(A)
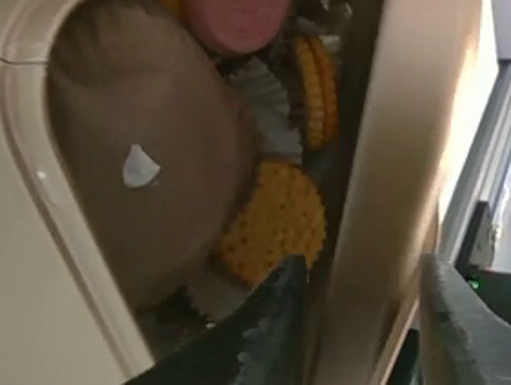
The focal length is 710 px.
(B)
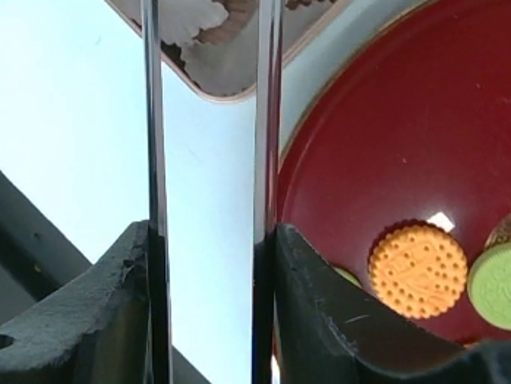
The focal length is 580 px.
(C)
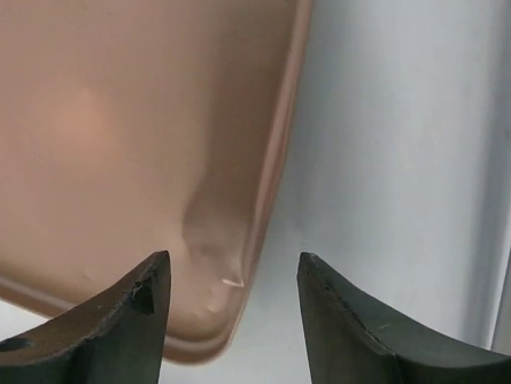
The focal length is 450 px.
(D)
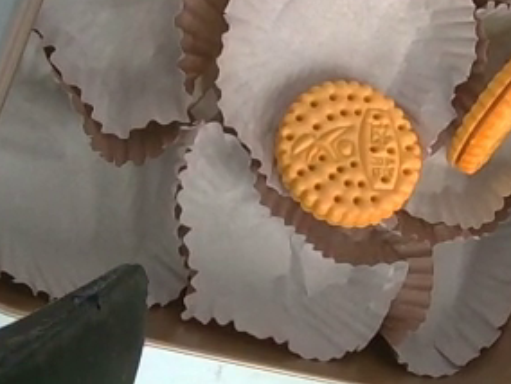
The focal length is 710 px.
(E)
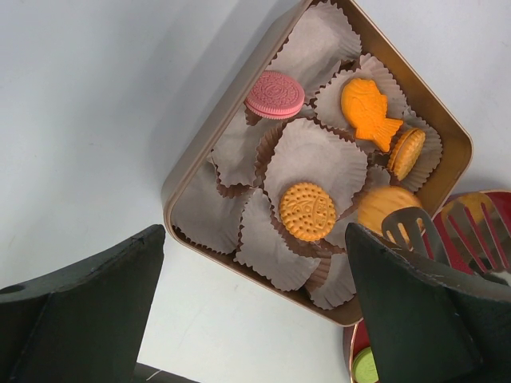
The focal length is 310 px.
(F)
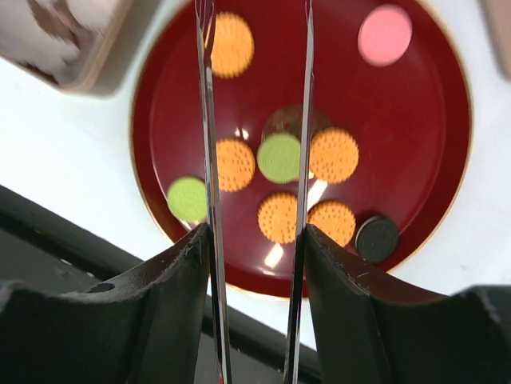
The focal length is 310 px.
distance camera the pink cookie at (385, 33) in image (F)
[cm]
roughly 27.0 cm

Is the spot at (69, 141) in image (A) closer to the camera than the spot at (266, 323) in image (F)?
yes

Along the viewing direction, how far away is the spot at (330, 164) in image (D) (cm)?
roughly 22.0 cm

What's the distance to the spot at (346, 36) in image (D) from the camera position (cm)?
roughly 23.2 cm

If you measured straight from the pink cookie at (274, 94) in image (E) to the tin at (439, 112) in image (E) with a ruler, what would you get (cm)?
roughly 12.9 cm

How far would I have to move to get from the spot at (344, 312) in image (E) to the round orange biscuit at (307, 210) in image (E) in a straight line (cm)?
roughly 9.4 cm

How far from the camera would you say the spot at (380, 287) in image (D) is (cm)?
roughly 24.4 cm

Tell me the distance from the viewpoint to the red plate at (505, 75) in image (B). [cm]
roughly 28.4 cm

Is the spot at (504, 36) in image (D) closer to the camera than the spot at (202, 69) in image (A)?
no

